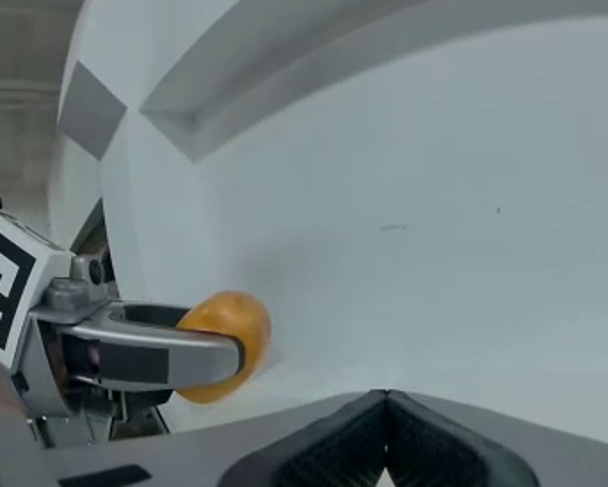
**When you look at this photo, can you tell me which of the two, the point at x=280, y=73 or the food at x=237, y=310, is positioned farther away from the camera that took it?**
point at x=280, y=73

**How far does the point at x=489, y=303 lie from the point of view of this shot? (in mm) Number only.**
339

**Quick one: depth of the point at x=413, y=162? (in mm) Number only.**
397

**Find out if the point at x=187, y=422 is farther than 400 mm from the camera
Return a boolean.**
true

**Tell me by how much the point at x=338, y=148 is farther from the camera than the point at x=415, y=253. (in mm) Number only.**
72

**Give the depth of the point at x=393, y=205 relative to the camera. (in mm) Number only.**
428

